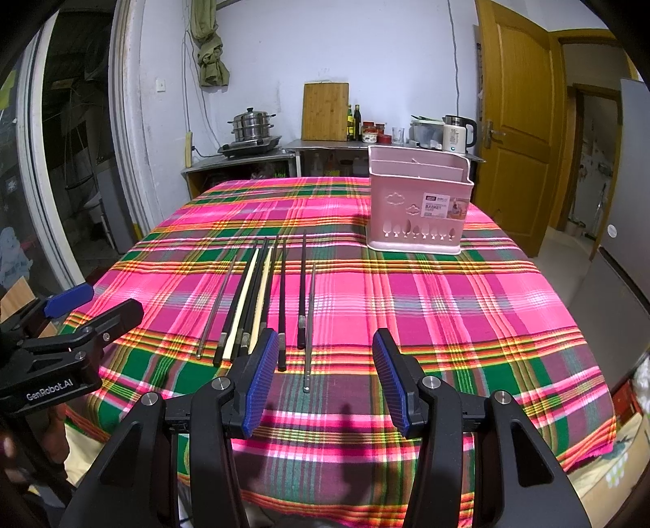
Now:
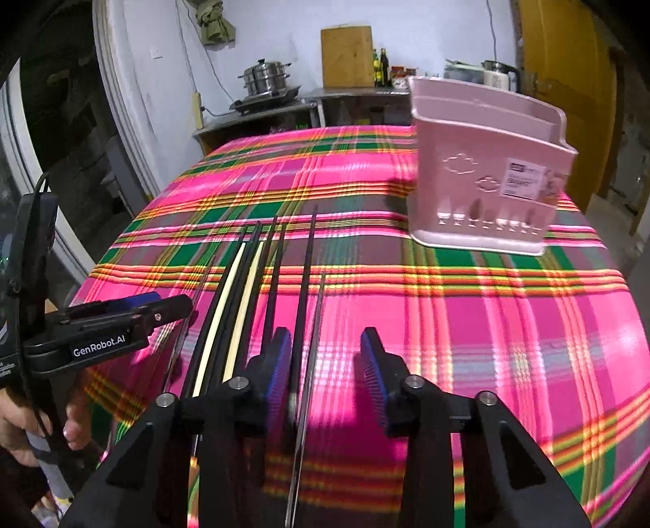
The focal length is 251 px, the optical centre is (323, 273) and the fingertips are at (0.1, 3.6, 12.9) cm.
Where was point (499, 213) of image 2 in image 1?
[422, 227]
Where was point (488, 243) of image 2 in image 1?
[418, 247]
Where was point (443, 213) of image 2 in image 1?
[386, 229]
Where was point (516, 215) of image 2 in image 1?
[434, 228]
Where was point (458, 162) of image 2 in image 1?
[394, 198]
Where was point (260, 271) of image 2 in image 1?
[272, 263]
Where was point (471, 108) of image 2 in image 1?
[406, 166]
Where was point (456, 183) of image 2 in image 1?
[393, 211]
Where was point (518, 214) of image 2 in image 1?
[436, 227]
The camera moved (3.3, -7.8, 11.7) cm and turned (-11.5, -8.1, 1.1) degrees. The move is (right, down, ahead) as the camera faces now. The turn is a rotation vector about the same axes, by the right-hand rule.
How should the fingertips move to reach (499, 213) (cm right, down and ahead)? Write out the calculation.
Match in image 1: (422, 227)
Lens distortion: too large to triangulate
Estimated depth ≈ 16.8 cm
Right of the camera ≈ 14.8 cm
Down from the camera ≈ -5.0 cm
Offset = (right, down, depth) - fingertips = (14.8, -5.0, 16.8) - (0.1, 3.6, 12.9) = (14.7, -8.6, 3.9) cm
If I closed now, would that point be between the fingertips? no
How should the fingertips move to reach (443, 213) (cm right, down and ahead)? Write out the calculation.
Match in image 1: (386, 229)
Lens distortion: too large to triangulate
Estimated depth ≈ 18.5 cm
Right of the camera ≈ 9.9 cm
Down from the camera ≈ -4.9 cm
Offset = (right, down, depth) - fingertips = (9.9, -4.9, 18.5) - (0.1, 3.6, 12.9) = (9.8, -8.5, 5.6) cm
If I closed now, would that point be between the fingertips? no
